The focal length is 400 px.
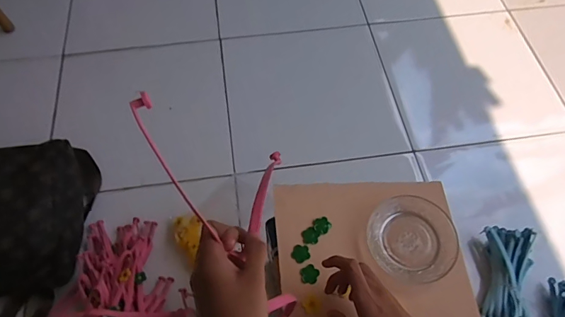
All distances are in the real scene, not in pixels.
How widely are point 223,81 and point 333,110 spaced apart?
271mm

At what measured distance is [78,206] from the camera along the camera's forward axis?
716 mm

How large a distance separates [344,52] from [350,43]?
34 millimetres

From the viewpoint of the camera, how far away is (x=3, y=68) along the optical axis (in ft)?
3.188

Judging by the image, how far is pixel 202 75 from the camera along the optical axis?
3.082ft

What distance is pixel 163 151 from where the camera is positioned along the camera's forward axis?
0.834 metres

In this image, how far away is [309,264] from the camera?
50.4cm

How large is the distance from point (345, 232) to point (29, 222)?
0.502 metres

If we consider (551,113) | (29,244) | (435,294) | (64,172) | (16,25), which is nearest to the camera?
(435,294)

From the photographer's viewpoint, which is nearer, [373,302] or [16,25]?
[373,302]

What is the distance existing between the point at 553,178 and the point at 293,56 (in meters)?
0.681

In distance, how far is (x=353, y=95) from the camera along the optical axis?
0.951 meters

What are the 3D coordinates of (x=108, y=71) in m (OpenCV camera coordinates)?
(-0.401, -0.200, 0.914)

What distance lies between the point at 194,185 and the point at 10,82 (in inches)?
22.35

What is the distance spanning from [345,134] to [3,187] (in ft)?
2.181

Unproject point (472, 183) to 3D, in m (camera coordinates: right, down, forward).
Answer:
(0.385, 0.051, 0.803)

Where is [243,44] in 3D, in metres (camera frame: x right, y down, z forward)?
(-0.100, -0.288, 1.005)

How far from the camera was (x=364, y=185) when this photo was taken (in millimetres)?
545

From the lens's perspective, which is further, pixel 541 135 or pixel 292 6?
pixel 292 6

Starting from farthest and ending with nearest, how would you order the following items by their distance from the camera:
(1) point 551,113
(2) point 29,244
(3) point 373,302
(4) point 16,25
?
(4) point 16,25 > (1) point 551,113 > (2) point 29,244 > (3) point 373,302

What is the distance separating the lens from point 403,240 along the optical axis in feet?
1.698

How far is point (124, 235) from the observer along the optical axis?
0.725m

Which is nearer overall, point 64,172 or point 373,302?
point 373,302
